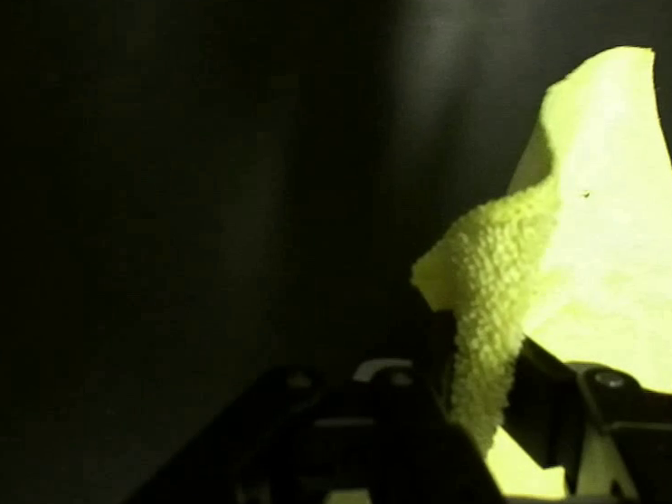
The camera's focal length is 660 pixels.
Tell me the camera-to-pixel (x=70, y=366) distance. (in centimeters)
Approximately 38.9cm.

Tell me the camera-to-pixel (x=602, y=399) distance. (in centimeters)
Approximately 12.1cm.

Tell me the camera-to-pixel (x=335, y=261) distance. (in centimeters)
Approximately 38.3cm.

